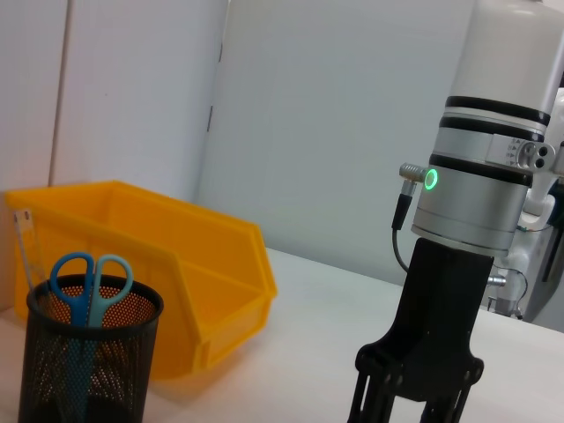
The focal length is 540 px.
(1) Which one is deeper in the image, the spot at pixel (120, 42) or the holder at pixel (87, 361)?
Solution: The spot at pixel (120, 42).
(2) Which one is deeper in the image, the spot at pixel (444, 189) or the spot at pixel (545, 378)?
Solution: The spot at pixel (545, 378).
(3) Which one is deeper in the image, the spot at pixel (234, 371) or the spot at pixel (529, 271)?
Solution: The spot at pixel (529, 271).
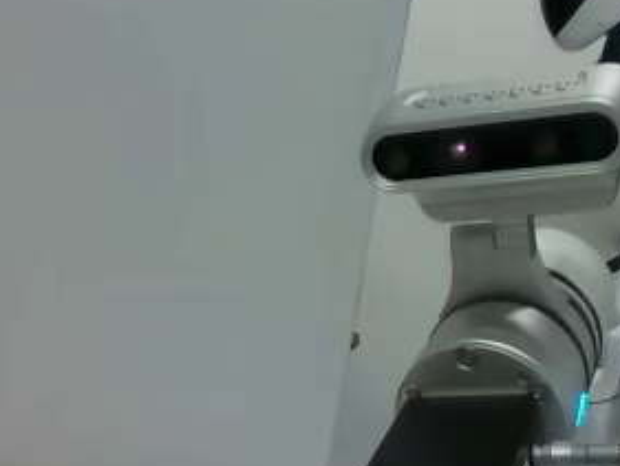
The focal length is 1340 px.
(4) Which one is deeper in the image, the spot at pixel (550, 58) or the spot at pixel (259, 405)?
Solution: The spot at pixel (550, 58).
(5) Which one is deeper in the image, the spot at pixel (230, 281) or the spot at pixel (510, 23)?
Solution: The spot at pixel (510, 23).
